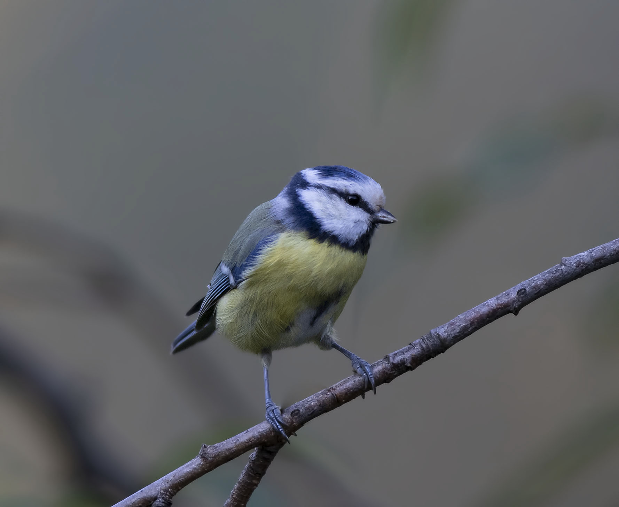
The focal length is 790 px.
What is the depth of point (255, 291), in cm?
25.7
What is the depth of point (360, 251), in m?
0.253
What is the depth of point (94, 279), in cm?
28.3
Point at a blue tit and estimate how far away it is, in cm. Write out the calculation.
Pixel: (292, 270)
Edges: (239, 348), (359, 173)
Size in pixels = √((359 - 239)² + (348 - 173)²) = 212 px
Physical size ≈ 6.8 cm
Distance = focal length × physical size / size in pixels = 790 × 6.8 / 212 = 25.3 cm
